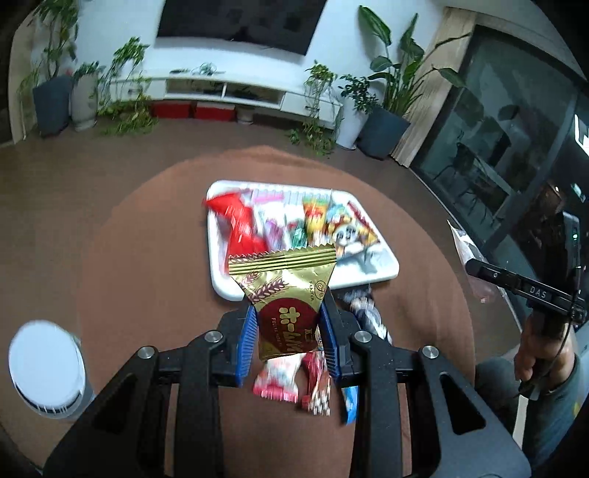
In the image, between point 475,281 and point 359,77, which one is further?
point 359,77

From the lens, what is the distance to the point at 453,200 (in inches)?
89.05

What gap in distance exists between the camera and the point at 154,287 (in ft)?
0.773

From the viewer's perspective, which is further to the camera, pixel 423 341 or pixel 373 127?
pixel 373 127

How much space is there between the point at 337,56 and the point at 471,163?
197.8 centimetres

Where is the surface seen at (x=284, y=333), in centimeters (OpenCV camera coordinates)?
(-0.2, 4.8, 10.6)

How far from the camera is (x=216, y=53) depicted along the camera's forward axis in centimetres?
134.7

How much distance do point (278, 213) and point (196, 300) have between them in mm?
147

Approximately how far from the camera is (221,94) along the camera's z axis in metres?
1.507

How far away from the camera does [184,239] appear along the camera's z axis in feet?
0.976

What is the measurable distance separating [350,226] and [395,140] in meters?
2.201

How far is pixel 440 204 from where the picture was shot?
2119mm

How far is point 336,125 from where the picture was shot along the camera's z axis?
1924mm

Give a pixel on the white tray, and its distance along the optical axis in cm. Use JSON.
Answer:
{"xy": [368, 277], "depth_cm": 30.2}

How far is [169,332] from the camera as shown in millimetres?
207

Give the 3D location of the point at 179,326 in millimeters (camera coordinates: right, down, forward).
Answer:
(-120, 99, 216)

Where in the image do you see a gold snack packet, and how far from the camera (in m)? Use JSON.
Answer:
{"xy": [285, 294], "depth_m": 0.100}

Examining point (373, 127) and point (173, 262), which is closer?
point (173, 262)

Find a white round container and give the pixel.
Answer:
[46,367]

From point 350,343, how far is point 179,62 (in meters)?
2.092
